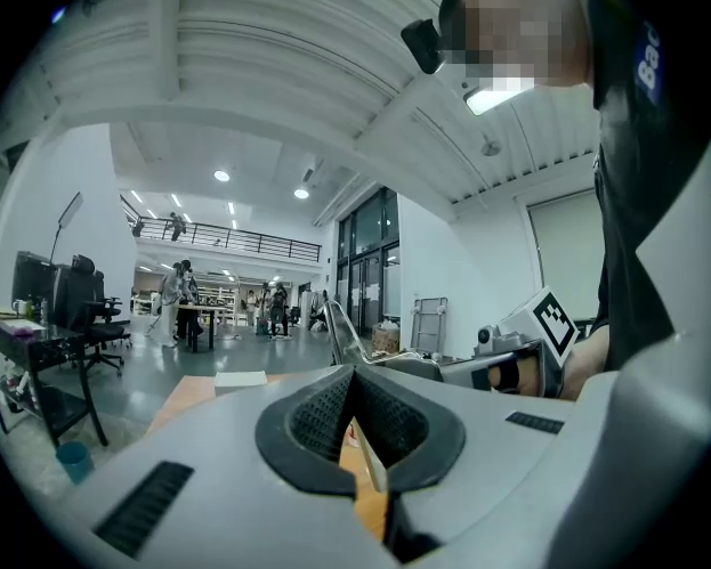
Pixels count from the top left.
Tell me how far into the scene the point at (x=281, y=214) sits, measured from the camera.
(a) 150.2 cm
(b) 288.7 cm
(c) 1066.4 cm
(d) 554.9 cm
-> d
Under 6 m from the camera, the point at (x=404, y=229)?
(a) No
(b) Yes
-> b
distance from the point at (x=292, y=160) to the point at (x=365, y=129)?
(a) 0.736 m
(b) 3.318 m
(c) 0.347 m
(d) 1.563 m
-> b
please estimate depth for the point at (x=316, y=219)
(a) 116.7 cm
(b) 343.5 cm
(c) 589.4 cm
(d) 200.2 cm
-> c
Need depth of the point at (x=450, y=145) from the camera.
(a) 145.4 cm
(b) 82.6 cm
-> a
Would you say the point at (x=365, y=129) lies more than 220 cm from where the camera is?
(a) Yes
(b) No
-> b
